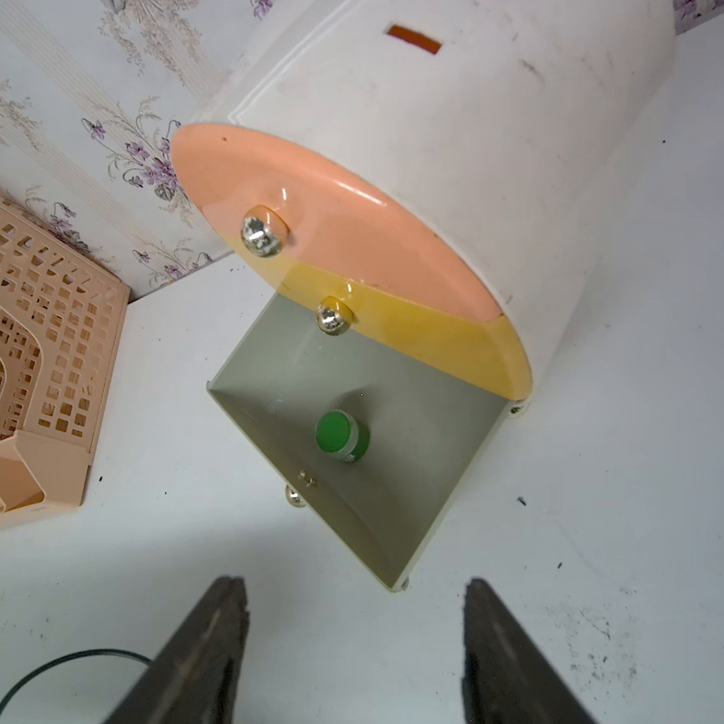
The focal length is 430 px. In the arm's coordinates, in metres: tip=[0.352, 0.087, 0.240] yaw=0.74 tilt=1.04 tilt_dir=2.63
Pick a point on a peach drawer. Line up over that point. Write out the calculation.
Peach drawer: at (320, 193)
Going straight down, the gripper lands at: (517, 604)
Offset right in the picture: about -0.011 m
Offset up in the picture: about 0.123 m
Picture right, in the arm's axes = (cos(yaw), sin(yaw)) = (cos(0.74), sin(0.74)) = (0.738, 0.674)
Picture up, in the arm's axes = (-sin(yaw), cos(yaw)) = (-0.674, 0.738)
Move = offset right * picture right + offset up * picture up = -0.011 * (0.738, 0.674) + 0.123 * (-0.674, 0.738) = (-0.091, 0.083) m
Target = tip + move = (0.352, 0.087) + (-0.091, 0.083) = (0.261, 0.170) m
Distance to move = sqrt((-0.091)^2 + 0.083^2) = 0.123 m
Lined up to begin with (within 0.02 m)? 0.123 >= 0.02, so no
